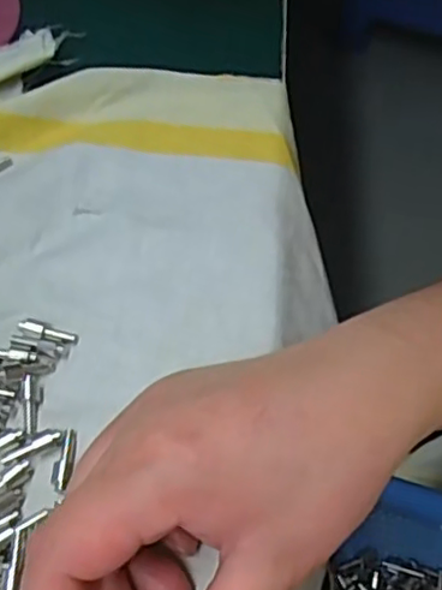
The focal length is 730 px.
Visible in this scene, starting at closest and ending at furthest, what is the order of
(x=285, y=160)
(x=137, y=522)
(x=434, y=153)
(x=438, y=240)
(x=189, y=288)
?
(x=137, y=522), (x=189, y=288), (x=285, y=160), (x=434, y=153), (x=438, y=240)

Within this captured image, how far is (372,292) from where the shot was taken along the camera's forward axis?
1.901 meters

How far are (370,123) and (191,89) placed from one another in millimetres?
1347

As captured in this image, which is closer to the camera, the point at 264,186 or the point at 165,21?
the point at 264,186

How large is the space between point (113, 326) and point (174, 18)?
0.639 ft

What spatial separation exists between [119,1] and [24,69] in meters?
0.078

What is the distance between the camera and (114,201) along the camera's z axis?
12.53 inches

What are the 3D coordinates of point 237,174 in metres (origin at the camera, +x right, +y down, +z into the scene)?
(0.007, -0.053, 0.324)

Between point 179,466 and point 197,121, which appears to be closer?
point 179,466

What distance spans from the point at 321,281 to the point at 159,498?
15.8cm

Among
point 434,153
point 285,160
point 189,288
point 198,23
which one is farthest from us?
point 434,153

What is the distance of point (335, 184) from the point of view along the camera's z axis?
68.48 inches

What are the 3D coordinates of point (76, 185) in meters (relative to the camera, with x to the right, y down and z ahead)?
(-0.064, -0.048, 0.323)

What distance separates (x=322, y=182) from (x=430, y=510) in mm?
1447

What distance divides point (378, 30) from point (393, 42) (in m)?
0.043

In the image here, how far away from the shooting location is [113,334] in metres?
0.288

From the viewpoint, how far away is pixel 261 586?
206 millimetres

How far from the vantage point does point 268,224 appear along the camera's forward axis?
0.313 meters

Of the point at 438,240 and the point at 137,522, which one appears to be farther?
the point at 438,240

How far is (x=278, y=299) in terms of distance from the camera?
0.979ft

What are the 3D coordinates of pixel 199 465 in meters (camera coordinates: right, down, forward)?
(-0.006, 0.046, 0.196)

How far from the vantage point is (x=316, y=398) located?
0.209m

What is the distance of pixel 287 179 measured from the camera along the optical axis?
0.330 m
